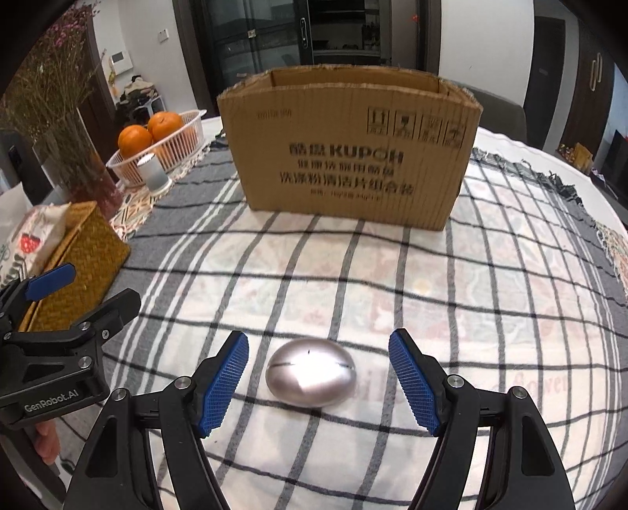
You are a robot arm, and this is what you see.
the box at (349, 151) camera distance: 0.19 m
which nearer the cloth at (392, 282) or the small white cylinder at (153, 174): the cloth
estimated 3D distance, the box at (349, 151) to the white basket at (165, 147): 0.39 m
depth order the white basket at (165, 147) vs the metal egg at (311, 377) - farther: the white basket
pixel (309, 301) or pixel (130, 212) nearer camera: pixel (309, 301)
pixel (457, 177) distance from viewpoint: 0.18 m
